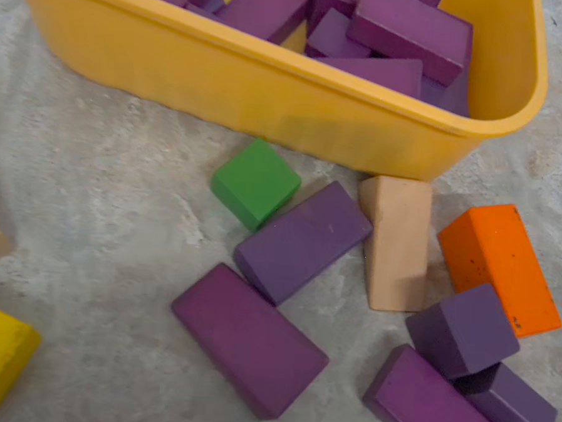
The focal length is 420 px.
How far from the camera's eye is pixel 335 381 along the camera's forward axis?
0.581 feet

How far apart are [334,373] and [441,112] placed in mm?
110

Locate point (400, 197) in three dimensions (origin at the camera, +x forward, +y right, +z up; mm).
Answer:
(199, 58, 5)

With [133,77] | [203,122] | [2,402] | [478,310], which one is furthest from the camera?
[203,122]

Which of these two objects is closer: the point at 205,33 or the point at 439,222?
the point at 205,33

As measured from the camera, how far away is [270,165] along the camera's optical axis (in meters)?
0.20

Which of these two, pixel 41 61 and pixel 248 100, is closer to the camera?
pixel 248 100

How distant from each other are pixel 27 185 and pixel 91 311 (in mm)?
58

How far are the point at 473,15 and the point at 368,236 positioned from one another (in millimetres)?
149

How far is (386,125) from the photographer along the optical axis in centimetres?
17.6

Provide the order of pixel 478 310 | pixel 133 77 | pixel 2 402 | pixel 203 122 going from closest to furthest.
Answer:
pixel 2 402
pixel 478 310
pixel 133 77
pixel 203 122

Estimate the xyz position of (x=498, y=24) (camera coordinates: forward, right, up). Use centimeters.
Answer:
(23.1, 12.0, 9.5)

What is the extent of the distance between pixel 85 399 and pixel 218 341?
5.1 centimetres

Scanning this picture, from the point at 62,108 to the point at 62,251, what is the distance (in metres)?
0.07

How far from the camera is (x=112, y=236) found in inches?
7.20

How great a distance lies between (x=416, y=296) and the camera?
198 millimetres

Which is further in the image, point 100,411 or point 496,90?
point 496,90

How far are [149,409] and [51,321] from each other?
4.9cm

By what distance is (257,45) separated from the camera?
0.15m

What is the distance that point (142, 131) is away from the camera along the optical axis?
20.7cm

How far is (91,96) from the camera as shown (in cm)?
20.9

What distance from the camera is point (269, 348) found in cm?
15.9

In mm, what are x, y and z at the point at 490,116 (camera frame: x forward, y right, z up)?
(207, 105, 43)
